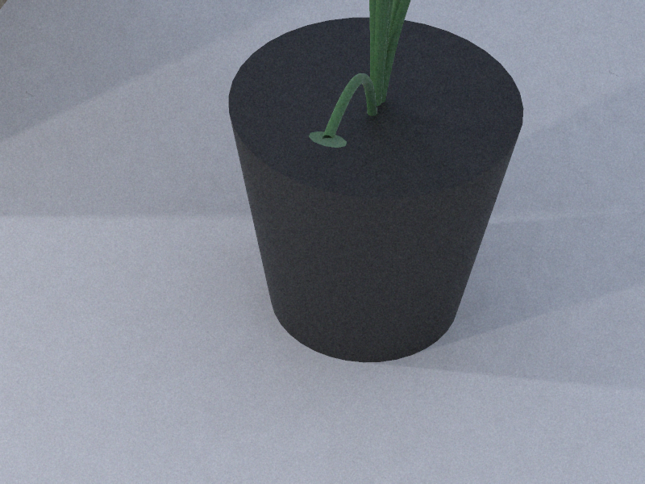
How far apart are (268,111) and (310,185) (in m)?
0.05

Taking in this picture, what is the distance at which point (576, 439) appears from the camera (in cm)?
77.8

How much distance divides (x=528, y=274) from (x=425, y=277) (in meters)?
0.10

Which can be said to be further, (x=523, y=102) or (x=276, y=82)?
(x=523, y=102)

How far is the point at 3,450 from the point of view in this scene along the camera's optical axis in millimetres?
765

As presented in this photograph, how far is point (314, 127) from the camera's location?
75.2 centimetres

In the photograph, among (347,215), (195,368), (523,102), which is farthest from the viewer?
(523,102)

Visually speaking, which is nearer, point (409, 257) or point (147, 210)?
point (409, 257)

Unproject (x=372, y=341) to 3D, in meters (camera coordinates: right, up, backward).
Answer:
(0.022, -0.043, -0.797)

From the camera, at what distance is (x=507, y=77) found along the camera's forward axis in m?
0.78

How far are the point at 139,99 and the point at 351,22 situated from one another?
0.574ft

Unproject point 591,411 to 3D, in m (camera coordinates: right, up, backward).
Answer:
(0.116, -0.073, -0.790)

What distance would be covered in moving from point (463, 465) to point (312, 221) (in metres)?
0.12

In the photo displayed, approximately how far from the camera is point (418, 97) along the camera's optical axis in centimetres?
77.0

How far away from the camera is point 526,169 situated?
2.990 ft

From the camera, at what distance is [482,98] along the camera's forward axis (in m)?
0.77

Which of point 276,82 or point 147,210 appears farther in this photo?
point 147,210

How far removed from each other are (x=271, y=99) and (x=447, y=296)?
0.379 feet

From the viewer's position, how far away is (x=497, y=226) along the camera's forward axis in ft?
2.88

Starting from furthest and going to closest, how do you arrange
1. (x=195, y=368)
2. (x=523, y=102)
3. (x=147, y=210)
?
(x=523, y=102)
(x=147, y=210)
(x=195, y=368)

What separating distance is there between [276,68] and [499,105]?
3.81 inches

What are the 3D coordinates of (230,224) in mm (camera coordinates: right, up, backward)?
(-44, 8, -875)

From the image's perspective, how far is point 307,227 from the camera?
2.449ft
